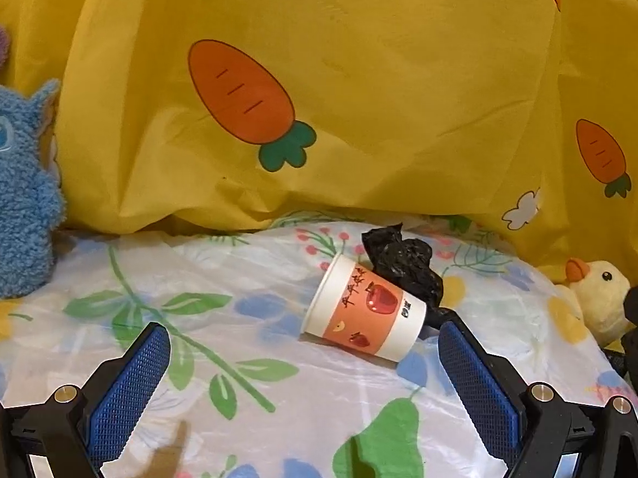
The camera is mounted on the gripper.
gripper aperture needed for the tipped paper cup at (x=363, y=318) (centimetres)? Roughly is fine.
The estimated width of the tipped paper cup at (x=363, y=318) is 6 cm.

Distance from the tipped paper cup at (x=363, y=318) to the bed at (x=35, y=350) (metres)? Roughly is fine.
The tipped paper cup at (x=363, y=318) lies at a distance from the bed at (x=35, y=350) of about 0.25 m.

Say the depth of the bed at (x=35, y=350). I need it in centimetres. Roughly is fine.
The range from the camera to the bed at (x=35, y=350) is 17 cm.

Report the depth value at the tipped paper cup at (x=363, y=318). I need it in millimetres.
Measured from the camera, the tipped paper cup at (x=363, y=318) is 224 mm away.

